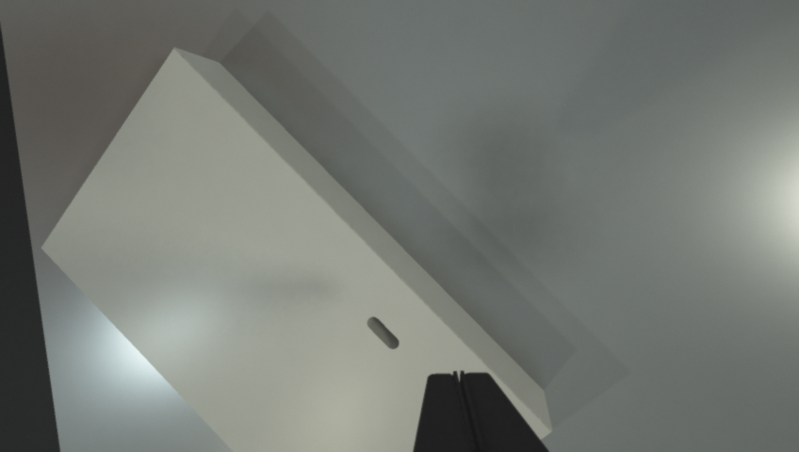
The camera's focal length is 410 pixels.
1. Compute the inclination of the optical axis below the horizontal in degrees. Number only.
74
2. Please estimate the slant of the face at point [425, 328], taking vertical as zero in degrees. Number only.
90
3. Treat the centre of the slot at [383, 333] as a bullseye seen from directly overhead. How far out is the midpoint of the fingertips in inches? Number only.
1.5
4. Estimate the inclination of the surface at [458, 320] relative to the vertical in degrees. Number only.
0
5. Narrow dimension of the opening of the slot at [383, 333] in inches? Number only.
0.2
